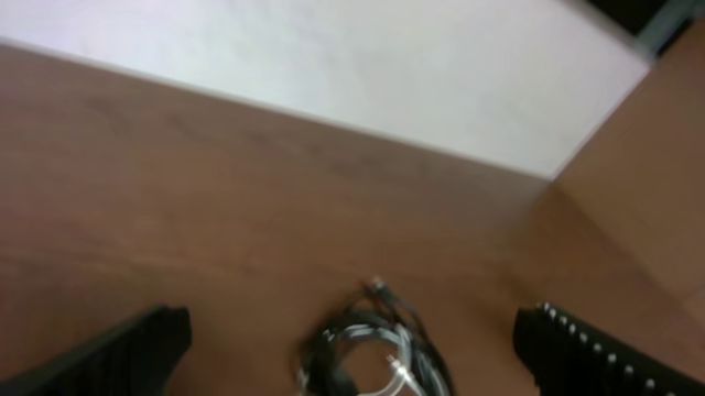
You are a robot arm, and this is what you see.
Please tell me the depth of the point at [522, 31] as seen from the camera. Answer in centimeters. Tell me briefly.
66.9 cm, roughly.
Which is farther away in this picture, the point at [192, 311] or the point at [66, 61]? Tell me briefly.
Looks like the point at [66, 61].
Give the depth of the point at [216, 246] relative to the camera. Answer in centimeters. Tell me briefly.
Somewhere near 35.0 cm.
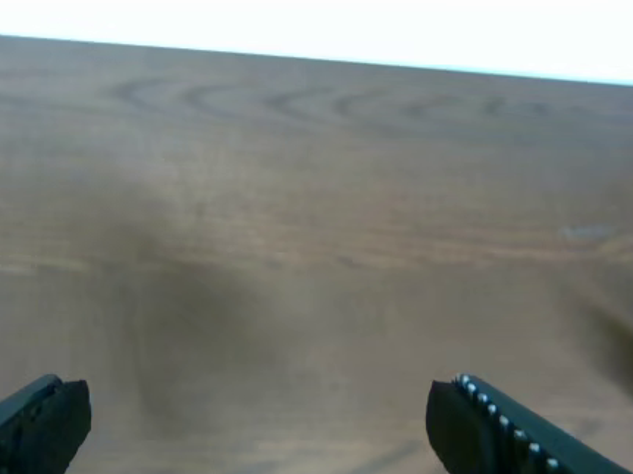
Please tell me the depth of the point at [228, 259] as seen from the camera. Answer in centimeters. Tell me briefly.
48.6 cm, roughly.
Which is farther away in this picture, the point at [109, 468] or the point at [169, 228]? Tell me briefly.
Looks like the point at [169, 228].
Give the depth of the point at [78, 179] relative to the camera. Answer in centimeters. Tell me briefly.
Somewhere near 48.7 cm.
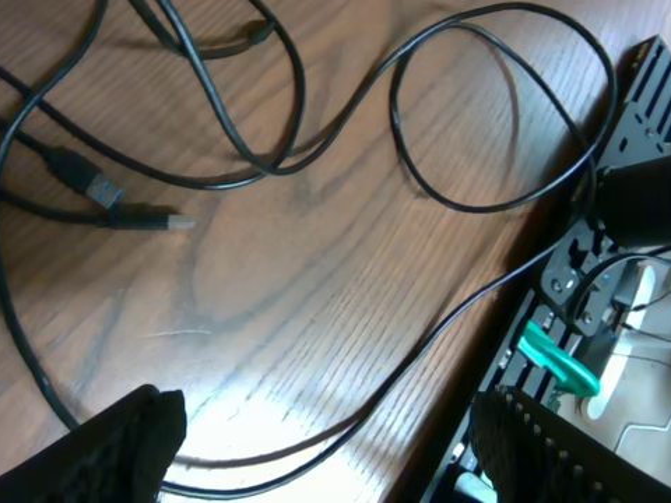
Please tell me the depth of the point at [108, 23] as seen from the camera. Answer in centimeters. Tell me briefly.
23.4 cm, roughly.
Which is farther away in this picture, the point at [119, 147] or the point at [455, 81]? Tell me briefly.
Looks like the point at [455, 81].
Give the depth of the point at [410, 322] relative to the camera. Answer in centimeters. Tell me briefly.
Somewhere near 30.1 cm.
